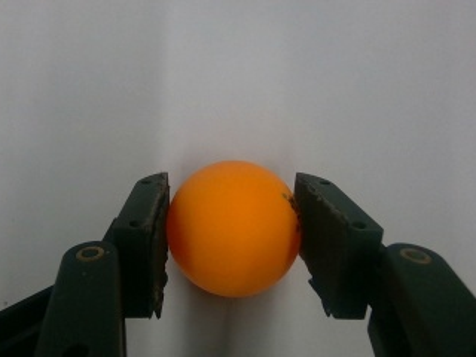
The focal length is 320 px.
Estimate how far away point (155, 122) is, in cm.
12.6
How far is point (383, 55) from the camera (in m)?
0.12
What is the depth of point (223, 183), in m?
0.08
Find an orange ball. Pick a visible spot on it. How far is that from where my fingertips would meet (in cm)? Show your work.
Where the fingertips would meet: pixel (231, 200), depth ≈ 11.4 cm
Orange ball: pixel (232, 228), depth ≈ 7.3 cm
Ahead = object depth − fingertip depth = 7.3 − 11.4 = -4.1 cm
Right of the fingertips ≈ -0.3 cm
Down from the fingertips ≈ 0.4 cm
Distance = √(ahead² + right² + down²) = √((-4.1)² + (-0.3)² + 0.4²) = 4.1 cm
